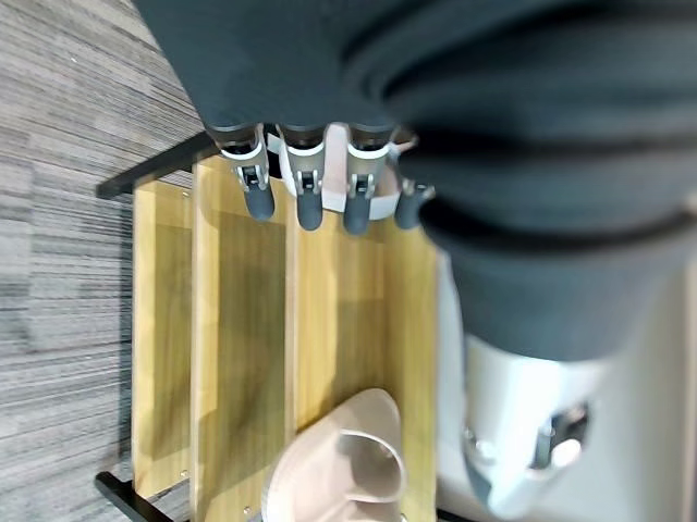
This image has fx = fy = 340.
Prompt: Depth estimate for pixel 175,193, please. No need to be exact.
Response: 24 in

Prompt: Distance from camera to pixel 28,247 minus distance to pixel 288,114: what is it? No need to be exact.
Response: 17 in

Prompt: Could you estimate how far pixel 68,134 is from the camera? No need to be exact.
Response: 22 in

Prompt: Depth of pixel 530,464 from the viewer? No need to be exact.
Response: 3 in

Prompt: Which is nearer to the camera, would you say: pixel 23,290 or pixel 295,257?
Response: pixel 295,257

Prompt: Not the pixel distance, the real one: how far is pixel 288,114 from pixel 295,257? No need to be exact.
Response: 11 in

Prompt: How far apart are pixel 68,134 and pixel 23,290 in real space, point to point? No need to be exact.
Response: 10 in

